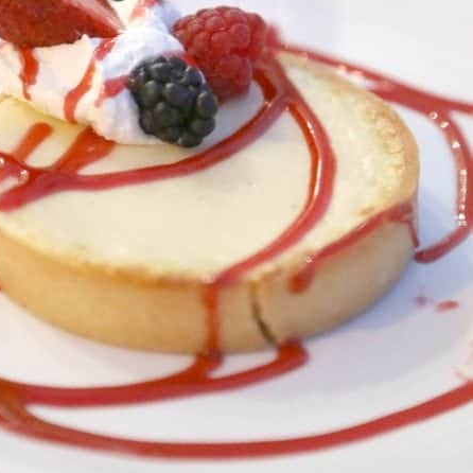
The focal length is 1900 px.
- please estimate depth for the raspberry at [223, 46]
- about 43.1 centimetres
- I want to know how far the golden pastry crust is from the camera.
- about 39.4 centimetres
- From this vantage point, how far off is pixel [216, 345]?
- about 39.8 centimetres
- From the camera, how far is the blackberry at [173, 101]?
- about 41.3 centimetres
